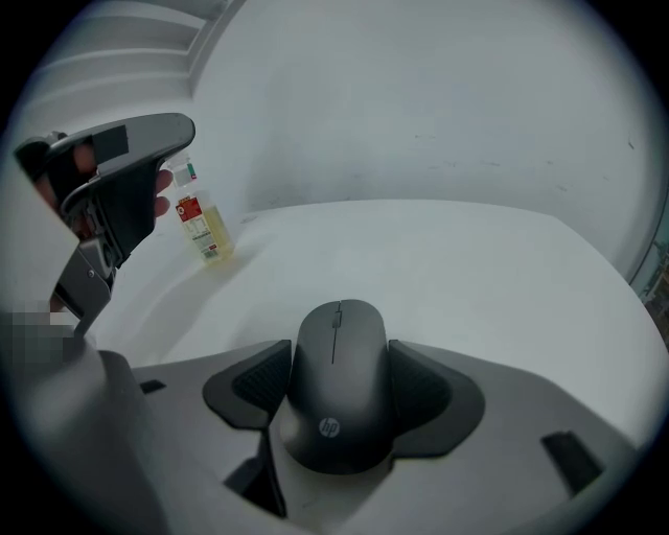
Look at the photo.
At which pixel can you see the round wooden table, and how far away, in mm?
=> This image doesn't seem to have a round wooden table in it.
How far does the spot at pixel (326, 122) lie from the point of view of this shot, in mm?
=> Roughly 433 millimetres
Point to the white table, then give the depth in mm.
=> (471, 273), 180 millimetres
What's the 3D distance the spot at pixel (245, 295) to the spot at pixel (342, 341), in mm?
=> Roughly 181 millimetres
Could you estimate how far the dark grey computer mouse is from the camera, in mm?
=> Roughly 63 millimetres
